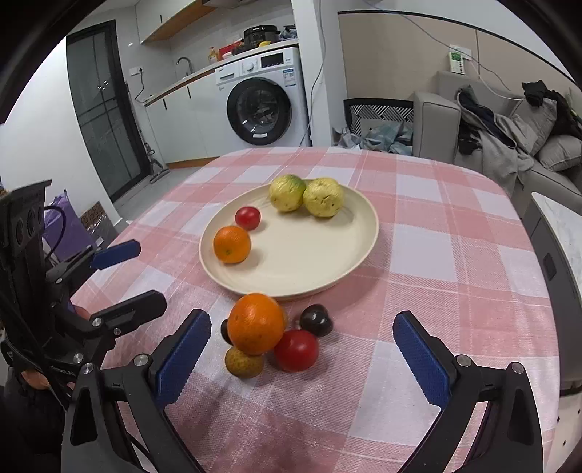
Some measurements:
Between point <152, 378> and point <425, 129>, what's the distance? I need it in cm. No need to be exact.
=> roughly 140 centimeters
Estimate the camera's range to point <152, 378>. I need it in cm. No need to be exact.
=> roughly 5 centimeters
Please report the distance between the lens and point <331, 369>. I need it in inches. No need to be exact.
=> roughly 6 inches
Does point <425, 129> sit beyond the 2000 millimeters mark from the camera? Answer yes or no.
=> no
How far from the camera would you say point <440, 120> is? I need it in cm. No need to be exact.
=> roughly 89 centimeters
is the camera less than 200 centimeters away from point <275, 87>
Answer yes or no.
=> yes
